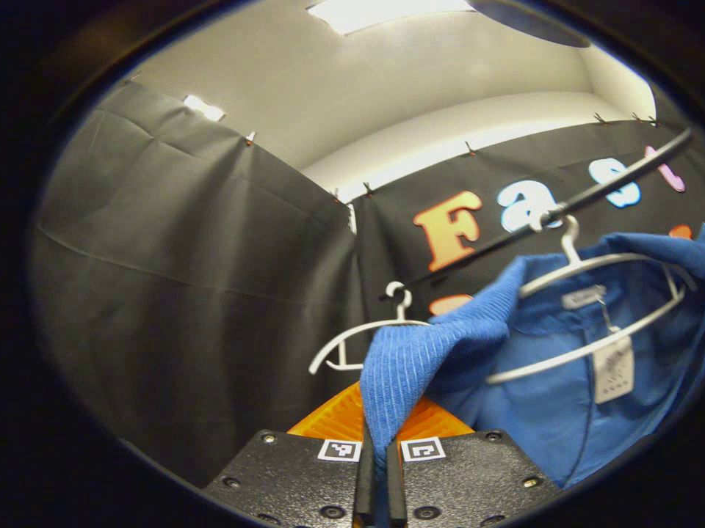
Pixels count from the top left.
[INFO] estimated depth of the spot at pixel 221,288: 543 mm
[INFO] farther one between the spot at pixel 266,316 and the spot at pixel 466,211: the spot at pixel 466,211
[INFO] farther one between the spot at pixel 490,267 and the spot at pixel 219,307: the spot at pixel 490,267
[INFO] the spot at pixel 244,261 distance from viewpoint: 634 mm
